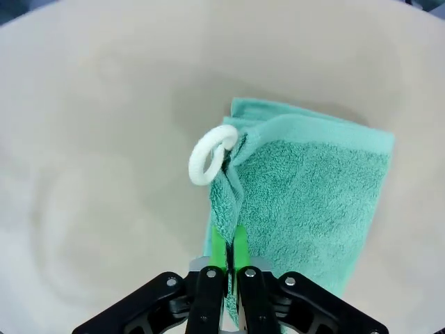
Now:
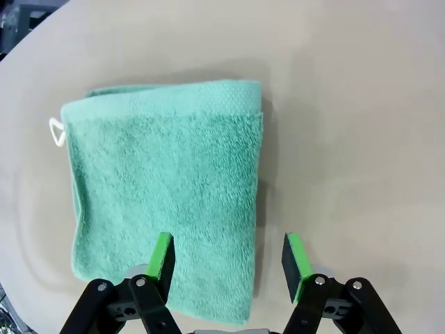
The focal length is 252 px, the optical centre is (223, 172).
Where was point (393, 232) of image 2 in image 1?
[421, 219]
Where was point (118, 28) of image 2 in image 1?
[277, 39]
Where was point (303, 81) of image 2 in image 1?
[403, 131]
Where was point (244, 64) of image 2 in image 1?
[377, 112]
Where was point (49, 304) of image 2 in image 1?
[65, 322]
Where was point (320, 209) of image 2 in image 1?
[394, 207]
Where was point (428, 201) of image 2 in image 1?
[438, 202]
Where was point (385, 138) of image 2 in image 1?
[428, 168]
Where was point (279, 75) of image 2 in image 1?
[393, 125]
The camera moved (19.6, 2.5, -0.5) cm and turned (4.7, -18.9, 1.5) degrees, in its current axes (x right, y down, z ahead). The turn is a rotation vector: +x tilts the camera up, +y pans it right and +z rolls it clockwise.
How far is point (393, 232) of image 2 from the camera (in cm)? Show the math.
In image 1: (421, 219)
Lens distortion: too large to triangulate
Depth ≈ 15.1 cm
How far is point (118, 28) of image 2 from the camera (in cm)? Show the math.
In image 1: (277, 39)
Lens distortion: too large to triangulate
Depth ≈ 18.1 cm
